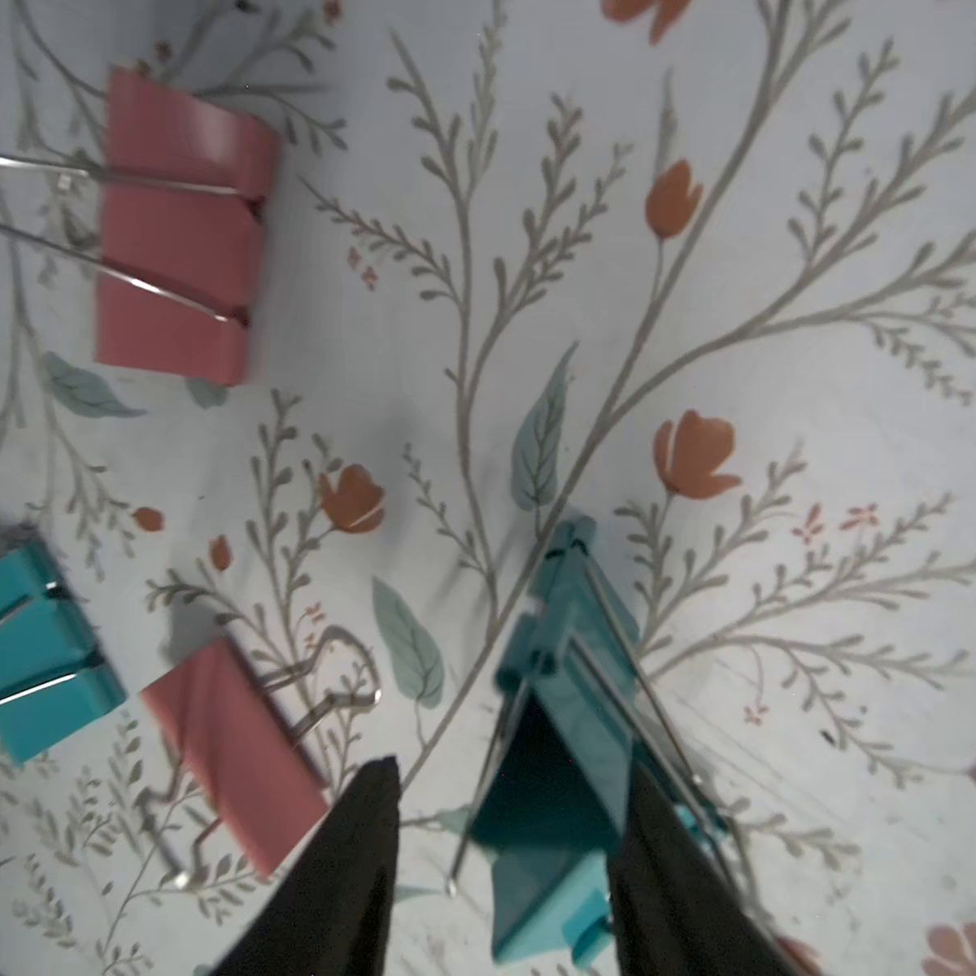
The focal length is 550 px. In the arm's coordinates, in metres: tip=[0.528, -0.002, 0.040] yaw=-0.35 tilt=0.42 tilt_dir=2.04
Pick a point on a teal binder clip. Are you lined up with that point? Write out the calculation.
Teal binder clip: pixel (12, 625)
Where the gripper would land: (548, 702)
Error right in the image ≈ -0.147 m
Error up in the image ≈ 0.003 m
Image right, in the arm's axes = (cos(yaw), sin(yaw)) = (cos(-0.35), sin(-0.35)) = (0.939, -0.343)
Image up, in the arm's axes = (-sin(yaw), cos(yaw)) = (0.343, 0.939)
Move = error right * image right + error up * image up = -0.147 * (0.939, -0.343) + 0.003 * (0.343, 0.939) = (-0.137, 0.053) m
Target = tip + move = (0.528, -0.002) + (-0.137, 0.053) = (0.391, 0.051) m
Length of the move = sqrt((-0.137)^2 + 0.053^2) = 0.147 m
Lined up (within 0.02 m)? 0.147 >= 0.02, so no
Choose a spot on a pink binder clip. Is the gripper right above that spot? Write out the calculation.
Pink binder clip: pixel (234, 743)
Where the gripper would land: (548, 702)
Error right in the image ≈ -0.075 m
Error up in the image ≈ -0.017 m
Image right, in the arm's axes = (cos(yaw), sin(yaw)) = (cos(-0.35), sin(-0.35)) = (0.939, -0.343)
Image up, in the arm's axes = (-sin(yaw), cos(yaw)) = (0.343, 0.939)
Move = error right * image right + error up * image up = -0.075 * (0.939, -0.343) + (-0.017) * (0.343, 0.939) = (-0.076, 0.010) m
Target = tip + move = (0.528, -0.002) + (-0.076, 0.010) = (0.452, 0.008) m
Length of the move = sqrt((-0.076)^2 + 0.010^2) = 0.077 m
Lined up (within 0.02 m)? 0.077 >= 0.02, so no
